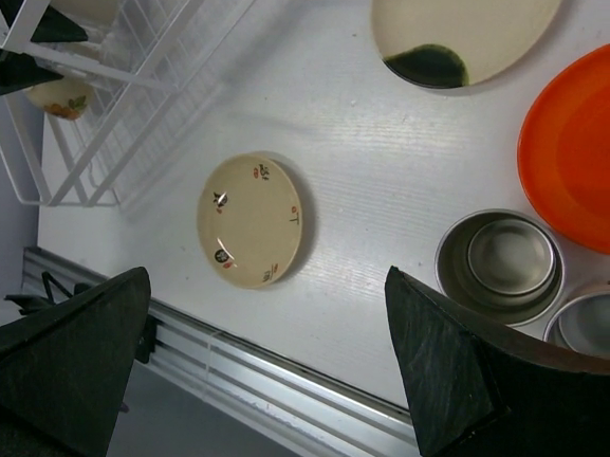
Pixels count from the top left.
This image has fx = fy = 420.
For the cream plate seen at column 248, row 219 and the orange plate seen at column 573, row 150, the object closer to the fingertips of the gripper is the orange plate.
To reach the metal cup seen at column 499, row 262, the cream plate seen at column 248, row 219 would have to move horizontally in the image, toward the right.
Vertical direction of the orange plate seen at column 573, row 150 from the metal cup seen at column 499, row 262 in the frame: up
